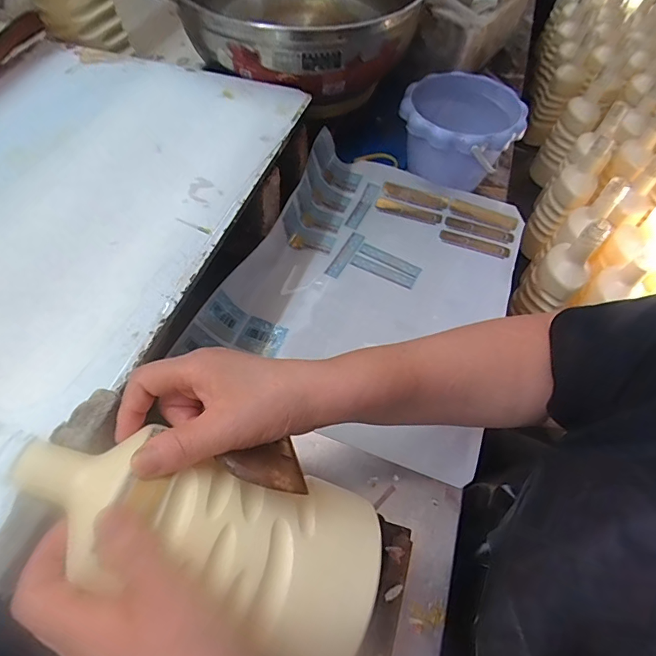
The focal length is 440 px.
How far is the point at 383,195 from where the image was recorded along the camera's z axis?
61.9 centimetres

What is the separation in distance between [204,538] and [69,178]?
389 millimetres

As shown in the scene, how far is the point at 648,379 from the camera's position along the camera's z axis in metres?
0.262

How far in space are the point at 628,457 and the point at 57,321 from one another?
0.406 metres

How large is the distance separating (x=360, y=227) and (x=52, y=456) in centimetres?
44.4

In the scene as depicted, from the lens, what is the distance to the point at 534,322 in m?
0.357

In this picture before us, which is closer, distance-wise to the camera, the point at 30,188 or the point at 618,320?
the point at 618,320

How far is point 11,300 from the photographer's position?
361mm

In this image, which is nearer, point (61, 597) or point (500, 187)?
point (61, 597)

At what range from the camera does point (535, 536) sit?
27.4 centimetres

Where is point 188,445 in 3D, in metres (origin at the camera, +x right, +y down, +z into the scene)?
(-0.080, 0.067, 0.251)

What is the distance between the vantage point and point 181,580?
0.746ft

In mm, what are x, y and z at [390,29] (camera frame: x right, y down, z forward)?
(73, -352, 515)

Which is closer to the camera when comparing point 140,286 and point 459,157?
point 140,286

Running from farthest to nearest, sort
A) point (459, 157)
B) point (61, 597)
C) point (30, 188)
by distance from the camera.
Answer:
point (459, 157), point (30, 188), point (61, 597)

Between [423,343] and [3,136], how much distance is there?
511 millimetres

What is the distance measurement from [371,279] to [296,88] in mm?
244

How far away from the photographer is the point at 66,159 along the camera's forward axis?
462mm

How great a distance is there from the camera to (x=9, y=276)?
1.223 feet

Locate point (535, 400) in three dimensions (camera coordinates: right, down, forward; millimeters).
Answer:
(159, 56, 336)

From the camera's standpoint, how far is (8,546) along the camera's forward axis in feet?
0.785

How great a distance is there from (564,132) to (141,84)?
0.934 meters

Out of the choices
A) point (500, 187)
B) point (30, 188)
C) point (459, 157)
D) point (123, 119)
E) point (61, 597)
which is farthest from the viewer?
point (500, 187)
